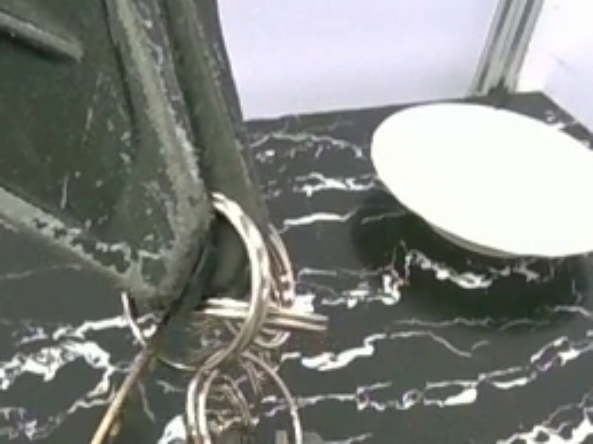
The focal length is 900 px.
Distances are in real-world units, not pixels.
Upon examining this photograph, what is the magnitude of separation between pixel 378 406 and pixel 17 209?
45.7 centimetres

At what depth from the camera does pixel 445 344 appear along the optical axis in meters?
0.61

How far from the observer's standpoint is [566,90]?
3.048ft

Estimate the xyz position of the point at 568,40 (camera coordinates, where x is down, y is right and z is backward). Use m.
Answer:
(-0.177, 0.269, -0.916)

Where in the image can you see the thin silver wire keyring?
(236, 314)

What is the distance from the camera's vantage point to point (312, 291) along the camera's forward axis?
2.063 feet

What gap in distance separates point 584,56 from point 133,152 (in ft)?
2.81

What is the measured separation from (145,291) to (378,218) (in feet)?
2.02

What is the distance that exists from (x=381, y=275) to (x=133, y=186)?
0.56 metres

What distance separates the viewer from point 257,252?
11.3cm

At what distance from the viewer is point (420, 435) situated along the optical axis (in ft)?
1.76

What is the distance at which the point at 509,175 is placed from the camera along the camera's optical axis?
76.6 cm

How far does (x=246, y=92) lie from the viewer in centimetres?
87.1

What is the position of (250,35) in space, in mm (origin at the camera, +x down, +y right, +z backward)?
(-166, -42, -839)

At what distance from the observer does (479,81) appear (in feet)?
3.23

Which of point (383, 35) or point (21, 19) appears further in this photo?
point (383, 35)

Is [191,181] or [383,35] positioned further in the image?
[383,35]
